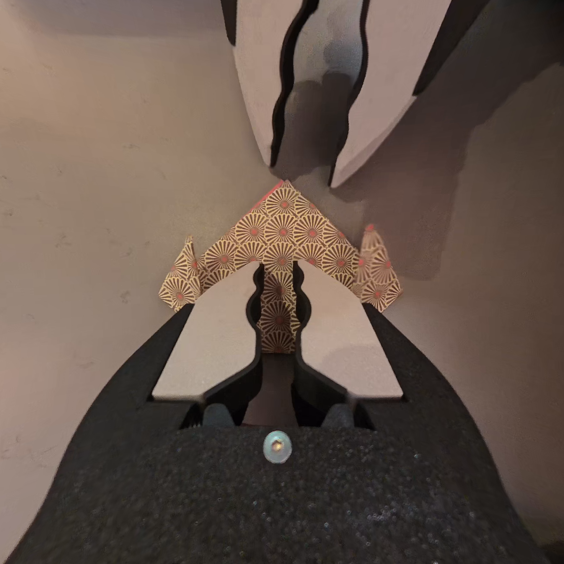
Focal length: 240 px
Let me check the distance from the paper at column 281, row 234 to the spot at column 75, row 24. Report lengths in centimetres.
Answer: 21.7 cm.
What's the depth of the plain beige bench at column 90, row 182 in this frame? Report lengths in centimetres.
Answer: 15.7 cm.
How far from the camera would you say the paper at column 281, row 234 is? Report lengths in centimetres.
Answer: 14.9 cm.
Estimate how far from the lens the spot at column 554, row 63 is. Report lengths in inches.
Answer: 6.2 in.
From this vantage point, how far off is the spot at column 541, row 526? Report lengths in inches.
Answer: 4.9 in.
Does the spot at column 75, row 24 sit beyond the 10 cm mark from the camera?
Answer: Yes.
